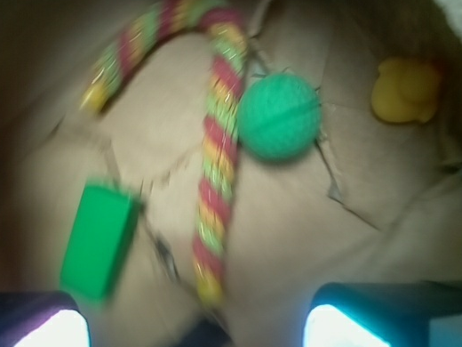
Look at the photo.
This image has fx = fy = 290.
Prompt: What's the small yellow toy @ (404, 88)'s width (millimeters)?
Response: About 30 millimeters.

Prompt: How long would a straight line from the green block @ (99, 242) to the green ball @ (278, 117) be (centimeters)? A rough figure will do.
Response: About 11 centimeters.

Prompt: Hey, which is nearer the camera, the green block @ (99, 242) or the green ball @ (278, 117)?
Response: The green ball.

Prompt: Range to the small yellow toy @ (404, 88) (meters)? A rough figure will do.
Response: About 0.13 meters.

